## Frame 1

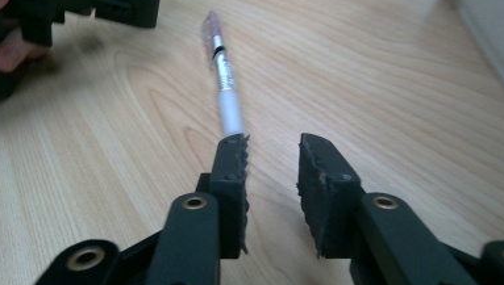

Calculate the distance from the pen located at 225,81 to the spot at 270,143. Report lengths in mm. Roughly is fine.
I'd say 52 millimeters.
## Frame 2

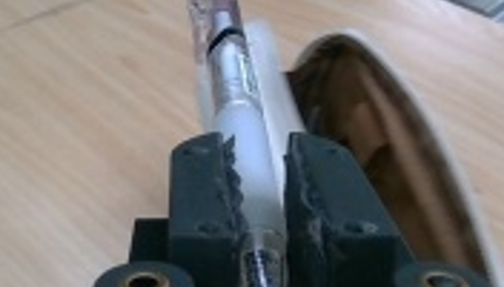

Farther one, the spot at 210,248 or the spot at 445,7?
My answer is the spot at 445,7.
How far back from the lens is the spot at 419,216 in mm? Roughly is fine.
The depth is 215 millimeters.
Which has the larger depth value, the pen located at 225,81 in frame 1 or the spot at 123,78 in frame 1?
The spot at 123,78 in frame 1 sits farther back.
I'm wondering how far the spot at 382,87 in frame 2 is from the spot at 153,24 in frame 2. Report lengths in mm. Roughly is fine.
About 261 millimeters.
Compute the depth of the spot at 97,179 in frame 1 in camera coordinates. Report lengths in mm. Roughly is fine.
Roughly 160 millimeters.
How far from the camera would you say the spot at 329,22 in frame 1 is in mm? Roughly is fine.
Around 195 millimeters.
